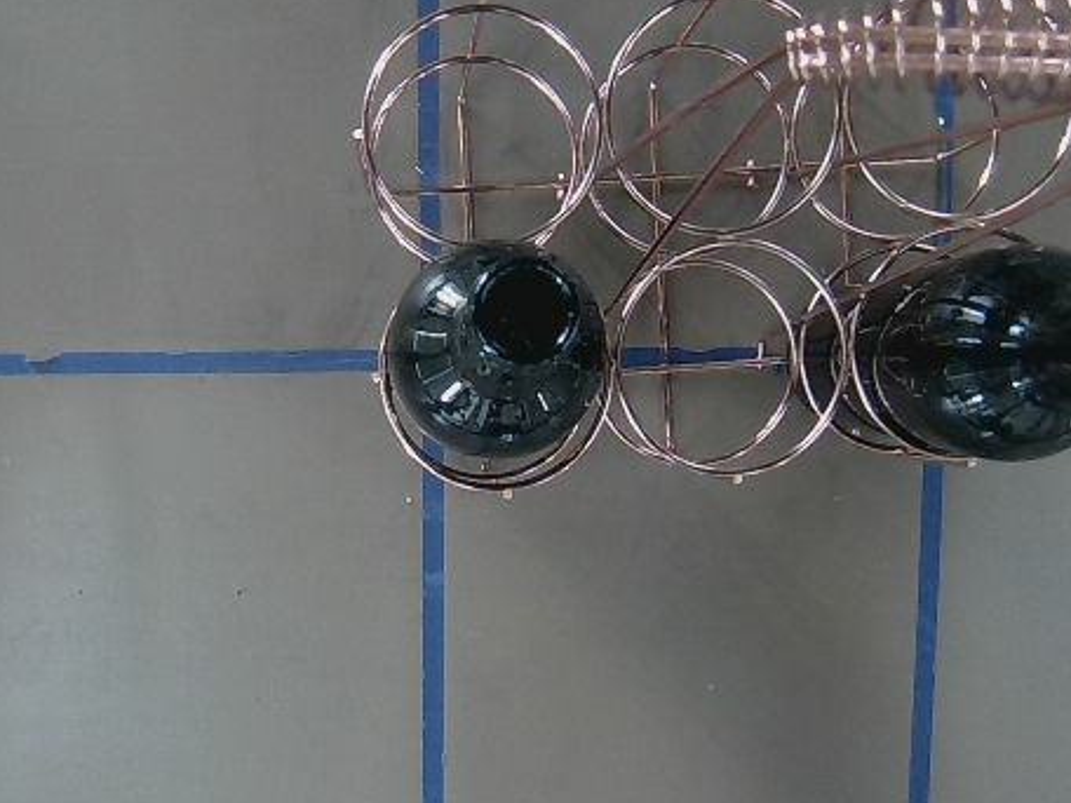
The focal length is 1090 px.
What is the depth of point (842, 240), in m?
0.507
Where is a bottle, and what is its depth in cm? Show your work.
Location: (1006, 351)
Edge pixels: (1014, 247), (1014, 459)
Apparent span = 459 - 247 = 212 px
Actual span ≈ 7.0 cm
Distance from the camera = focal length × actual span / apparent span = 1090 × 7.0 / 212 = 36.0 cm
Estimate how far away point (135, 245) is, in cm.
50.3
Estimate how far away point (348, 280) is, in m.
0.507
